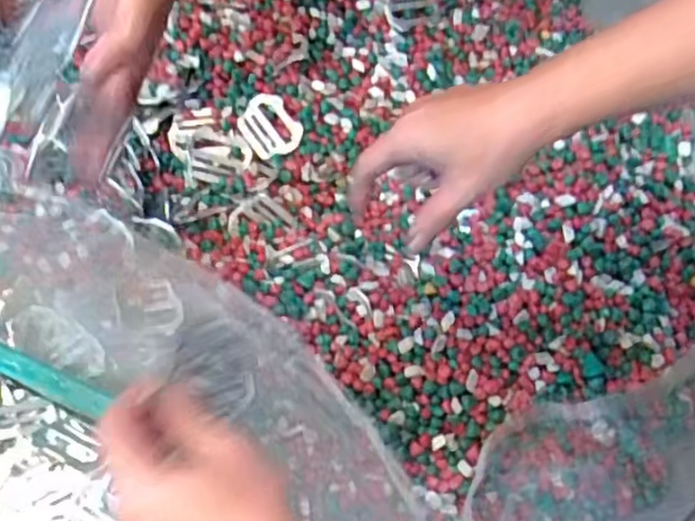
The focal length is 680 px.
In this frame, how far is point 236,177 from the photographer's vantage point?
652mm

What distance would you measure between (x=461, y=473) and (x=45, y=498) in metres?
0.325

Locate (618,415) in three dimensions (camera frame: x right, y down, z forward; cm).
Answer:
(22.3, 12.8, 56.1)

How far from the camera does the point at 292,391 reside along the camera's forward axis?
58.0cm

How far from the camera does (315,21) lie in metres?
0.699

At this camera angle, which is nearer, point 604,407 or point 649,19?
point 649,19

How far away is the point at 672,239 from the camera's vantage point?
2.044 feet

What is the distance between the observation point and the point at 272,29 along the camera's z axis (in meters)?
0.682

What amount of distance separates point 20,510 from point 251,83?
0.414 meters

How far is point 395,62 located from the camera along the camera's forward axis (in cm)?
69.2

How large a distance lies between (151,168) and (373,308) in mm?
243

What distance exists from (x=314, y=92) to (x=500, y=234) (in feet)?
0.766

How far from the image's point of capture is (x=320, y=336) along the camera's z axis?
0.588 m

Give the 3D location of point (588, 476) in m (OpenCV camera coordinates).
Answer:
(0.195, 0.175, 0.551)

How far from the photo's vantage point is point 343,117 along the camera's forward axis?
666 millimetres

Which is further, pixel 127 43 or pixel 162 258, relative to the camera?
pixel 162 258

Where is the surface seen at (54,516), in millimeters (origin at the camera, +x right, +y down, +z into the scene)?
(-218, 190, 512)

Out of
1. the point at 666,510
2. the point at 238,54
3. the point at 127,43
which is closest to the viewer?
the point at 127,43

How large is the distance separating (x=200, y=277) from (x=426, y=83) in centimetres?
30.0

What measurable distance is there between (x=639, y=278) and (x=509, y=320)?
0.446ft

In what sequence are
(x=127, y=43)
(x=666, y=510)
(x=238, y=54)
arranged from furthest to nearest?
1. (x=238, y=54)
2. (x=666, y=510)
3. (x=127, y=43)

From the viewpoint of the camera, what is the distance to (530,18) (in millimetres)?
732

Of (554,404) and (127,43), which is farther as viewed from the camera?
(554,404)
